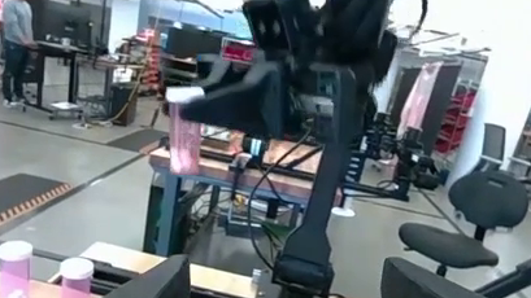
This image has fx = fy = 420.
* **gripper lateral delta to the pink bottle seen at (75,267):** 16.6 cm left
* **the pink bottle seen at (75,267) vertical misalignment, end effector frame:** 11.9 cm down
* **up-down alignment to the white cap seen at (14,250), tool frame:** 11.1 cm down
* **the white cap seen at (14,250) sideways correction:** 22.6 cm left
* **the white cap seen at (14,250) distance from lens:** 37.3 cm
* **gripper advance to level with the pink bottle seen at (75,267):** 22.4 cm
